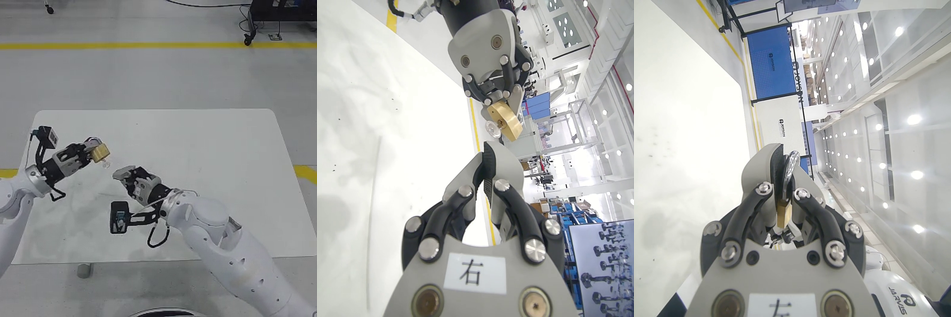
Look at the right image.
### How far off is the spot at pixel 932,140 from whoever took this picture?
Approximately 350.8 cm

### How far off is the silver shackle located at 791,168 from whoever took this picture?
Approximately 11.6 cm

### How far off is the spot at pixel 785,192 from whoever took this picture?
Approximately 11.5 cm

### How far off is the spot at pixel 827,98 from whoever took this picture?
Approximately 745.9 cm

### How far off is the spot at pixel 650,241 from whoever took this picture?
Approximately 22.2 cm

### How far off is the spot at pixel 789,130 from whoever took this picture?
Approximately 318.0 cm

